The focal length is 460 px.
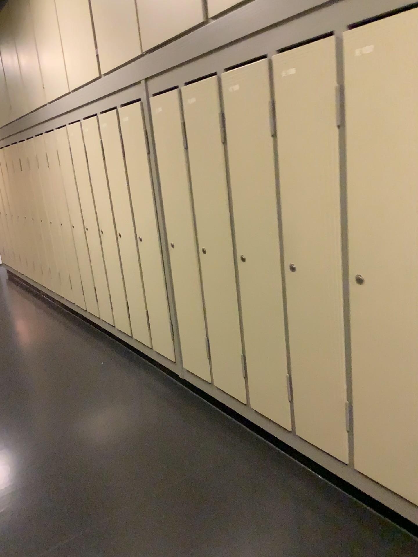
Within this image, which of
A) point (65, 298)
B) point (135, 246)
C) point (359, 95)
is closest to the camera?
point (359, 95)

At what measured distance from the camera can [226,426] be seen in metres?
2.49

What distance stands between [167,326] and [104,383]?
64 cm

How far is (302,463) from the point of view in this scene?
6.89 feet

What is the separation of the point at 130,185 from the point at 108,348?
1421mm

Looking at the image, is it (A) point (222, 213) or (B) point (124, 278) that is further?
(B) point (124, 278)

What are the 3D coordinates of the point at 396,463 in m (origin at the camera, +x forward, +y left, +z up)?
(1.64, -0.67, -0.68)

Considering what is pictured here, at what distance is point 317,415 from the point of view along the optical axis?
1.93 metres

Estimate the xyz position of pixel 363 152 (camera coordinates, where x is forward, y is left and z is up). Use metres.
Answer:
(1.47, -0.50, 0.38)

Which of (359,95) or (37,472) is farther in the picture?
(37,472)

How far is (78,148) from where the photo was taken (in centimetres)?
354

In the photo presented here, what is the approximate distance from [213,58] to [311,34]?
554 millimetres

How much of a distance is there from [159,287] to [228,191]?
1.00 meters

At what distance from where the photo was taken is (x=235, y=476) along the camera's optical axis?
2092 mm

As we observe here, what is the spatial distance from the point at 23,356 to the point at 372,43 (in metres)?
3.31

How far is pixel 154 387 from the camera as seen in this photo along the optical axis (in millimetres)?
3016

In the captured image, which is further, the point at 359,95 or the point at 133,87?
the point at 133,87

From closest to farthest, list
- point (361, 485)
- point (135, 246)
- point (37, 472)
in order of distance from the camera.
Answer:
1. point (361, 485)
2. point (37, 472)
3. point (135, 246)

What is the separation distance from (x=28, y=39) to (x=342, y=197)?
3.37 m

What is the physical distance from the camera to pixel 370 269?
61.3 inches

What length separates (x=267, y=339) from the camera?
2.11m

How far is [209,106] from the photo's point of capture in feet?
6.82

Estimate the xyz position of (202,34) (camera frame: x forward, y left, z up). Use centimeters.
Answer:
(200, 2, 103)
